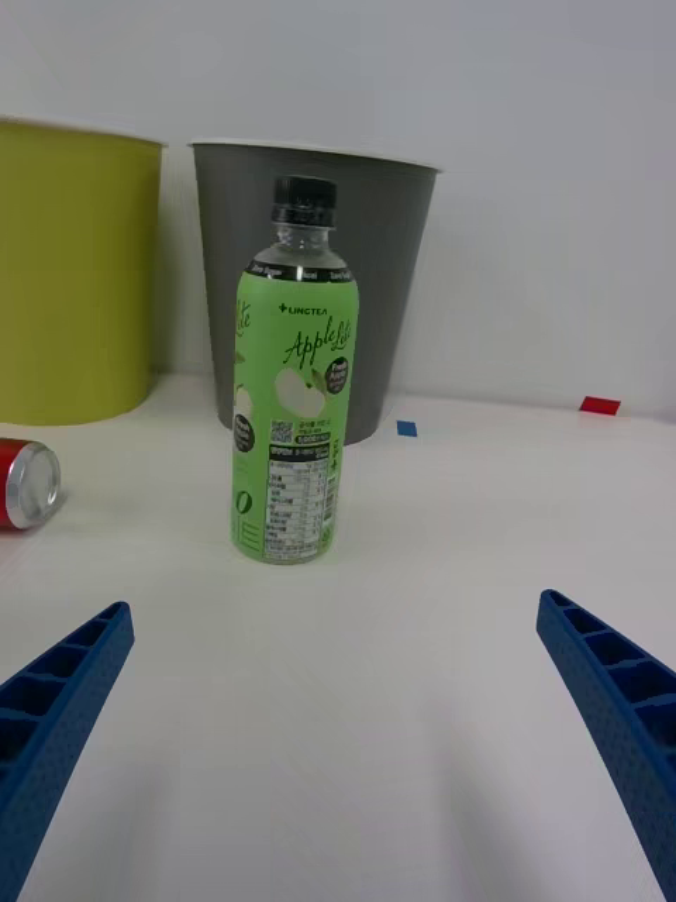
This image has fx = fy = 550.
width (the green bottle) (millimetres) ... 60
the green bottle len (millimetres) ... 206
